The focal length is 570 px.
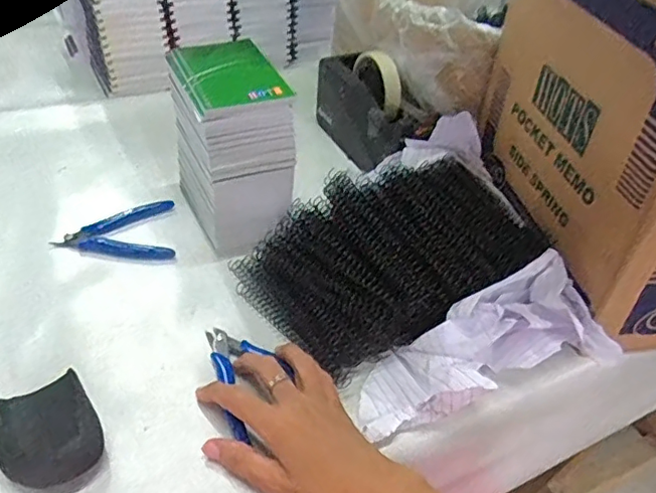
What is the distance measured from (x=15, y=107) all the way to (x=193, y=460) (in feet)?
1.881

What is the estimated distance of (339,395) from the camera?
44.3 cm

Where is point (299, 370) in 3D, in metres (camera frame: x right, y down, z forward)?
(-0.022, 0.094, 0.427)

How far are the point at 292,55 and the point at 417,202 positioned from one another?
446 millimetres

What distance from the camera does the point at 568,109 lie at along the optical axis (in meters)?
0.481

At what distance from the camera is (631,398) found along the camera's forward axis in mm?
596

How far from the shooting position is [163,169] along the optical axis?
0.660 meters

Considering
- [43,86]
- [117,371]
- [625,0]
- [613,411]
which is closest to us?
[625,0]

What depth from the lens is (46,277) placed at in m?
0.525

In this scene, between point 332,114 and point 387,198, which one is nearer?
point 387,198

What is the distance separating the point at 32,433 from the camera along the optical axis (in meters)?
0.399

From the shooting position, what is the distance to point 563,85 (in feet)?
1.593

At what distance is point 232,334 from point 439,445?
193 millimetres

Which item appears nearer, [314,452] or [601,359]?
[314,452]

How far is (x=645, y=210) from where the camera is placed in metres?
0.411

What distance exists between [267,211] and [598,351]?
0.318 m

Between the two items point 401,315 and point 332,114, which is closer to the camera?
point 401,315

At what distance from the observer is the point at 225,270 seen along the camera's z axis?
549 millimetres

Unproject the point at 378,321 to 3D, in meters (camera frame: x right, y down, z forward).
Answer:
(0.042, 0.062, 0.467)

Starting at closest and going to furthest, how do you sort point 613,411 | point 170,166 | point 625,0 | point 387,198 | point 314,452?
point 314,452, point 625,0, point 387,198, point 613,411, point 170,166

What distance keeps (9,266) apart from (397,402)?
37.7 cm

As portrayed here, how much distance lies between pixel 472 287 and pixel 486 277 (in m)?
0.016

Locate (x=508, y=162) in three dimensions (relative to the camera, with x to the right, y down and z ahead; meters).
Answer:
(0.186, -0.087, 0.586)
